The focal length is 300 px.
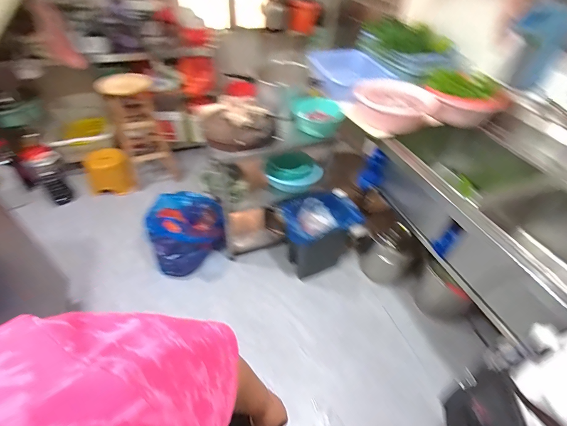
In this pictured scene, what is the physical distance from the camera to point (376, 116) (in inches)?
52.32

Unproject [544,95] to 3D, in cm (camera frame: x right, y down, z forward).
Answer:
(102.1, -46.1, 118.1)

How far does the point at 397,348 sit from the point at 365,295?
0.288 m

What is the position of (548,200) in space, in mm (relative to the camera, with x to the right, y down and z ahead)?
(1069, -51, 1215)

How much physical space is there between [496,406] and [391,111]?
3.624ft

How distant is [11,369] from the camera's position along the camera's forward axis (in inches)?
6.42

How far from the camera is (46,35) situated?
1.620m

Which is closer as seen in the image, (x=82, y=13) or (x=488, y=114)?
(x=488, y=114)

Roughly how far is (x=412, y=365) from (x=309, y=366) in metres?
0.477

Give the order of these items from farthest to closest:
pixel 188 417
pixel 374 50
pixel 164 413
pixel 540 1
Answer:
pixel 374 50, pixel 540 1, pixel 188 417, pixel 164 413

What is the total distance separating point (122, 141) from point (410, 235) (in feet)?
6.182

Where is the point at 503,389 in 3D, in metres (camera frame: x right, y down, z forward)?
(0.340, 0.273, 0.468)

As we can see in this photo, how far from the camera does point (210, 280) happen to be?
1.654 metres

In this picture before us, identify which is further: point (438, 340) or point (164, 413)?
point (438, 340)

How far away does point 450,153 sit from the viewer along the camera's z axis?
1597mm

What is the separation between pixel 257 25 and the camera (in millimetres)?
2372

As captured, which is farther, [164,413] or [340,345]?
[340,345]

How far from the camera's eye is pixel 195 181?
2.135 meters

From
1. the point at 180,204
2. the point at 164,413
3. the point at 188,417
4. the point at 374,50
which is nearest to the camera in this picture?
the point at 164,413

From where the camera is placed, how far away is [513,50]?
4.126 ft

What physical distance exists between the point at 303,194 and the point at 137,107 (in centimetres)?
133.6

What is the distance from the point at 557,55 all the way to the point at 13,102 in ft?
9.097
